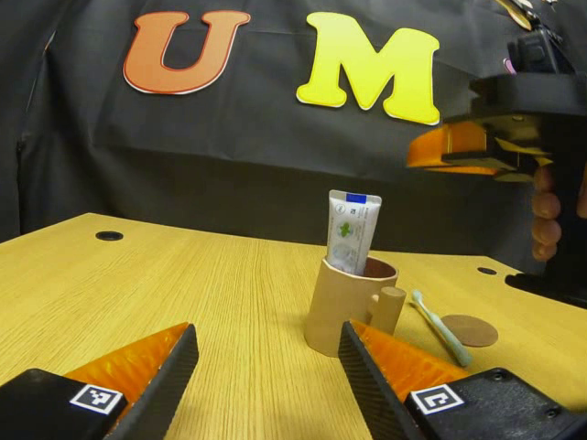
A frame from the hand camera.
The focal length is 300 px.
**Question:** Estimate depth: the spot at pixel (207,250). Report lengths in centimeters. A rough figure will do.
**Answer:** 50 cm

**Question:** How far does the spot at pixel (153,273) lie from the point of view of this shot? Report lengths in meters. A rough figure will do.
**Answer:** 0.36 m

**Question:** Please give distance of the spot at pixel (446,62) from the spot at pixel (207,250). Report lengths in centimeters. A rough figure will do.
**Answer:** 74 cm

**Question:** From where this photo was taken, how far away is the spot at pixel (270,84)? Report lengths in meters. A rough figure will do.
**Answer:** 0.56 m

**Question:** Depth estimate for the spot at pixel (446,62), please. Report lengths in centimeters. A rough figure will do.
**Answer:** 56 cm

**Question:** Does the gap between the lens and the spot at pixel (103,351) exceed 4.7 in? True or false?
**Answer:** True

